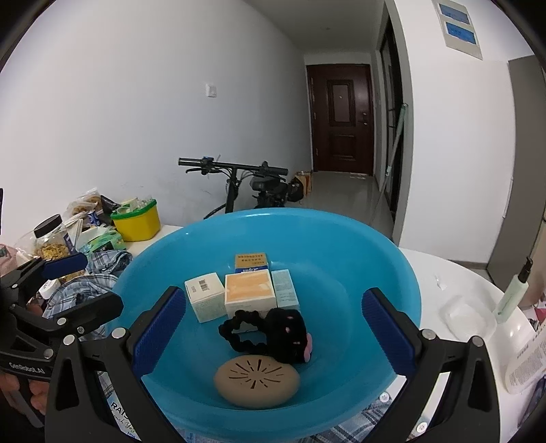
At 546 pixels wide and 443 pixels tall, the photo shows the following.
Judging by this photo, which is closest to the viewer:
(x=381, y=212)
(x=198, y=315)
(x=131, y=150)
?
(x=198, y=315)

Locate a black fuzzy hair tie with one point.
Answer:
[270,332]

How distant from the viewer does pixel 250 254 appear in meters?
0.351

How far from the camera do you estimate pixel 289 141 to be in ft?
8.601

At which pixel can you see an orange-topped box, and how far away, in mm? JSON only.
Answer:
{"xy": [249, 290], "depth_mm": 238}

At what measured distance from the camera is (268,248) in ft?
1.180

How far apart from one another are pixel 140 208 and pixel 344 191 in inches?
120.90

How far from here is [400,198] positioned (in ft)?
4.540

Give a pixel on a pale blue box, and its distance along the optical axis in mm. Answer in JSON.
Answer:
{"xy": [286, 288], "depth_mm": 280}

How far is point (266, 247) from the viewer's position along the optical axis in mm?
360

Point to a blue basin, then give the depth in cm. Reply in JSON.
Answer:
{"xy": [375, 259], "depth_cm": 23.0}

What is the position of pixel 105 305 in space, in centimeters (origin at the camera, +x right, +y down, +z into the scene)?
(-10.6, 4.9, 9.6)

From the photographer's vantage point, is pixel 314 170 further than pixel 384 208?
Yes

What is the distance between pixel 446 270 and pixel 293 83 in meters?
3.159

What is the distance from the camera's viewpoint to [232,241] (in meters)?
0.356

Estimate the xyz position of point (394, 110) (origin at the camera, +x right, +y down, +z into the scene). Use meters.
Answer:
(1.344, -1.291, 1.734)

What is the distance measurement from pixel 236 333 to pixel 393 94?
2558 millimetres

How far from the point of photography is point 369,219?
219.7 centimetres

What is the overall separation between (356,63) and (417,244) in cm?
340.1

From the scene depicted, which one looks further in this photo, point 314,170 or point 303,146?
point 314,170

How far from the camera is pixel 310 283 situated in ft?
1.031

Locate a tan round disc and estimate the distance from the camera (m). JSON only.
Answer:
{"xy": [257, 381], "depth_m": 0.151}

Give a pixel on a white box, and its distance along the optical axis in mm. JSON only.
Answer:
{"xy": [205, 300], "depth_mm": 251}
